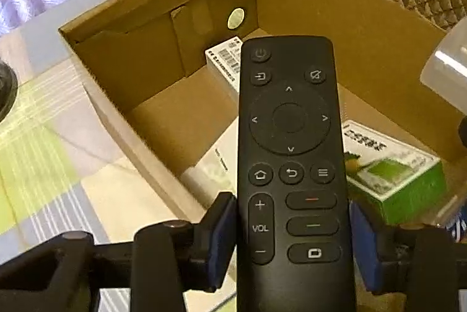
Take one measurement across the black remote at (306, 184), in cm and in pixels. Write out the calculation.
Real span ≈ 3.6 cm
Edge pixels: (238, 184), (345, 184)
Apparent span = 345 - 238 = 107 px
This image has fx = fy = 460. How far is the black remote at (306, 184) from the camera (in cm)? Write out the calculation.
Depth = focal length * real span / apparent span = 460 * 3.6 / 107 = 15.5 cm
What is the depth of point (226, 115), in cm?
44.0
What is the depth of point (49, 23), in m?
0.540
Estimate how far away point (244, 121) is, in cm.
16.5
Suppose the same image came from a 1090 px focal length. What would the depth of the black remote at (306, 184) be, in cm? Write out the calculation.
Depth = focal length * real span / apparent span = 1090 * 3.6 / 107 = 36.7 cm
